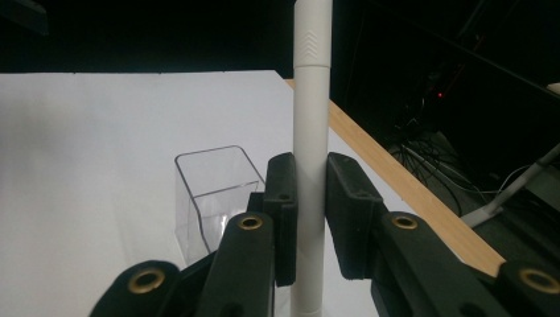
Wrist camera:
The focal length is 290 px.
1. Which would the camera see as farther away: the spot at column 242, row 165 or the pen seen at column 311, row 132?
the spot at column 242, row 165
2. Say the depth of the spot at column 433, row 57.
around 152.3 centimeters
3. How distant is the spot at column 396, row 19 from the pen seen at column 311, row 132?
around 134.4 centimeters
4. Between the spot at column 534, row 301 and the spot at column 359, row 143, which is nearer the lens?
the spot at column 534, row 301
